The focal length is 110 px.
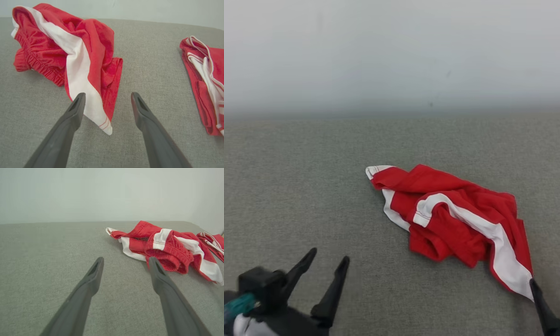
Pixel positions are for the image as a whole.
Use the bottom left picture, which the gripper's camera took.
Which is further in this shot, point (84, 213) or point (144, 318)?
point (84, 213)

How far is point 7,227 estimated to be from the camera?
328mm

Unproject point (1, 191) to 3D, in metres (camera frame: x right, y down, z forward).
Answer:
(-0.387, -0.211, 0.405)

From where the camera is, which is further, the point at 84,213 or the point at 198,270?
the point at 84,213

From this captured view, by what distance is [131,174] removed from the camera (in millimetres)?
488

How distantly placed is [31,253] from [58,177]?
33.4 cm

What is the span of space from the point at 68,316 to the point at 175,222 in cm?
64.0

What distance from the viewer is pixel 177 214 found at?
722 mm

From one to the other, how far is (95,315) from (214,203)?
109.5 cm

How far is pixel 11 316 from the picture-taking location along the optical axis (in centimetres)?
16.2

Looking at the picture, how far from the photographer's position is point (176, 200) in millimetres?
645

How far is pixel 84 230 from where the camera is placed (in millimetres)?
345

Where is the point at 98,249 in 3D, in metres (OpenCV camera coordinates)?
(-0.033, -0.007, 0.280)

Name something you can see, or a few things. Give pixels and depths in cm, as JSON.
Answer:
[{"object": "gathered elastic waistband", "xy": [171, 258], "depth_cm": 21.8}]

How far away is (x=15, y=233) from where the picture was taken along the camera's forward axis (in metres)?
0.302

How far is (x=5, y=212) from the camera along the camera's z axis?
17.67 inches

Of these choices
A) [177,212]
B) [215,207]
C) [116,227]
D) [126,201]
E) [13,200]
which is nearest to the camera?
[116,227]

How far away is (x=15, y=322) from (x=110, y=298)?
132mm
